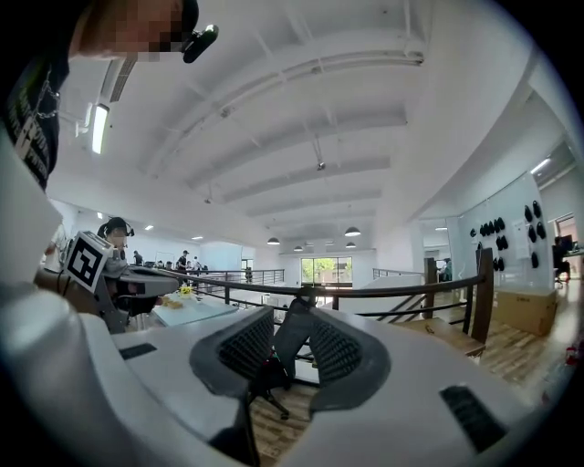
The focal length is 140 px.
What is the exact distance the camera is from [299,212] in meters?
5.790

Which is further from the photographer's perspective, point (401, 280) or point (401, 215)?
point (401, 215)

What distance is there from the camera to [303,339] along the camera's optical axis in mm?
858

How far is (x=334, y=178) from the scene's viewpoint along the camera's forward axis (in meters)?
3.691

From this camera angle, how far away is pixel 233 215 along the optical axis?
519.8cm

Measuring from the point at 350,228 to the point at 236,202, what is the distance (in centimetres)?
419.4

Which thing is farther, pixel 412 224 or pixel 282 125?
pixel 412 224

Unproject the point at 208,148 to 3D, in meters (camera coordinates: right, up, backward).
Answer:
(-1.763, 1.905, -2.350)

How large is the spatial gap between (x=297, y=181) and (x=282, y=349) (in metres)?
3.774

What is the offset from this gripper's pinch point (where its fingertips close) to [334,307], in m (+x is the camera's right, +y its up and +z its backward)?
(0.398, -0.590, -1.062)

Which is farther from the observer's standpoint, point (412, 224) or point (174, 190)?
point (174, 190)

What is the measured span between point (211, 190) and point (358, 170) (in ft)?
14.773

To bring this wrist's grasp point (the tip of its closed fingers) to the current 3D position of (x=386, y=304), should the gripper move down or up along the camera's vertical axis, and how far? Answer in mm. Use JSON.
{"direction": "down", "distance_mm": 1136}

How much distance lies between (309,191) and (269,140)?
2325mm

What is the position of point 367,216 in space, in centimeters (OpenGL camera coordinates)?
(327.1, 94.4, -553.9)

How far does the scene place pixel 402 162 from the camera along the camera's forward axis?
7.252 ft

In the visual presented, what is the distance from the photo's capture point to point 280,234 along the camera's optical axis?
22.925 ft

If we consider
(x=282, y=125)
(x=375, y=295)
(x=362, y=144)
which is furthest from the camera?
(x=362, y=144)

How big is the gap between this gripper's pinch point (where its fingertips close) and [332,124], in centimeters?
290.4

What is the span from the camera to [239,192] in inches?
175.73

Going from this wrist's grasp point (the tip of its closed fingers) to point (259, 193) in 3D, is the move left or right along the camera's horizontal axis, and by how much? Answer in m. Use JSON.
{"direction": "left", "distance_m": 1.098}

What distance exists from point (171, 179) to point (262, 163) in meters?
2.702

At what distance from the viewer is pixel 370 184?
3.845m

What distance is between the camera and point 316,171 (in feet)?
11.487

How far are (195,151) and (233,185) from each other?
172.2 cm

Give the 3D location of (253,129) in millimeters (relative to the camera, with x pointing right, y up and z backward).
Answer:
(-712, 2008, -2098)

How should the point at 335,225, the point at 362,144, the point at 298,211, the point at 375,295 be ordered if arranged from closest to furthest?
1. the point at 375,295
2. the point at 362,144
3. the point at 298,211
4. the point at 335,225
